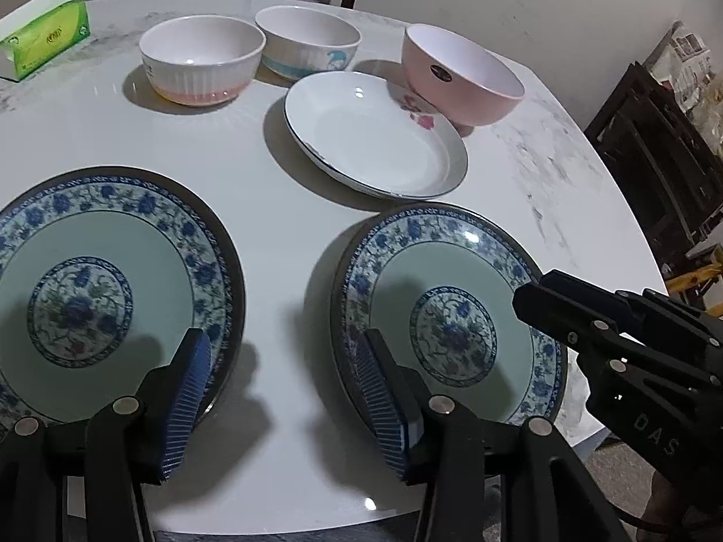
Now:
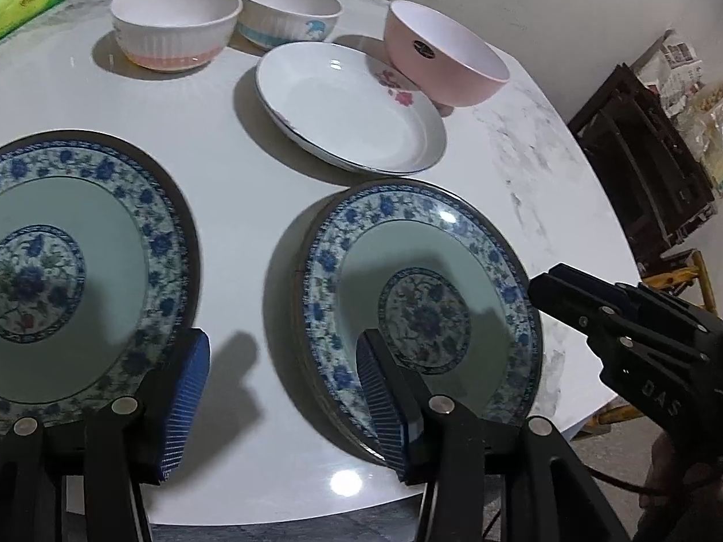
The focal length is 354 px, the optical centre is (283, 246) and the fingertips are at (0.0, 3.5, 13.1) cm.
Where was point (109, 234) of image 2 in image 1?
[154, 265]
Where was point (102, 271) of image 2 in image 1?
[149, 300]
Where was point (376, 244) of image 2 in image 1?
[405, 266]
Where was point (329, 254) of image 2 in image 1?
[362, 278]
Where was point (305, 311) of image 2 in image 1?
[343, 332]
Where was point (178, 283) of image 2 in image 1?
[222, 310]
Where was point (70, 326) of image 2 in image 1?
[120, 352]
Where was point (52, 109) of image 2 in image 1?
[87, 144]
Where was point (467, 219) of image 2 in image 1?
[490, 237]
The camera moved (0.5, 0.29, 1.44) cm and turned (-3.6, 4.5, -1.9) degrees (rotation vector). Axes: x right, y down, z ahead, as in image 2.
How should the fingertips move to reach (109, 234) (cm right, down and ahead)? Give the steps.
Same point in image 1: (154, 265)
Lens distortion: too large to triangulate
Depth by eye ≈ 18.8 cm
Right of the camera ≈ -10.1 cm
Down from the camera ≈ -0.7 cm
Offset = (right, down, depth) - fingertips = (-10.1, -0.7, 18.8) - (0.0, 3.5, 13.1) = (-10.1, -4.2, 5.7) cm
Between the fingers? no
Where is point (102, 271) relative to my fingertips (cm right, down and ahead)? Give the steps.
Same point in image 1: (149, 300)
Lens distortion: too large to triangulate
Depth by eye ≈ 17.7 cm
Right of the camera ≈ -10.0 cm
Down from the camera ≈ 1.4 cm
Offset = (right, down, depth) - fingertips = (-10.0, 1.4, 17.7) - (0.0, 3.5, 13.1) = (-10.0, -2.1, 4.6) cm
Between the fingers? no
